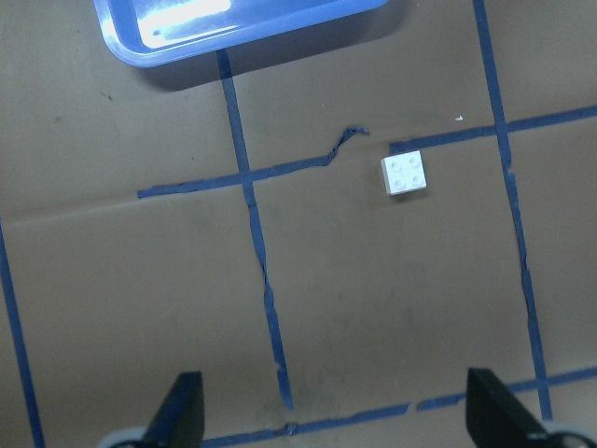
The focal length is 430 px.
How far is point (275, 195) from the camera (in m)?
0.400
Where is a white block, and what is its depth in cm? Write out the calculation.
Location: (403, 168)
Edges: (384, 176), (423, 169)
Apparent size = √((423 - 384)² + (176 - 169)²) = 40 px
Real size ≈ 3.4 cm
Distance from the camera = focal length · real size / apparent size = 430 · 3.4 / 40 = 36.5 cm
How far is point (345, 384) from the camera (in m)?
0.403
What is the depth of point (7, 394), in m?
0.408
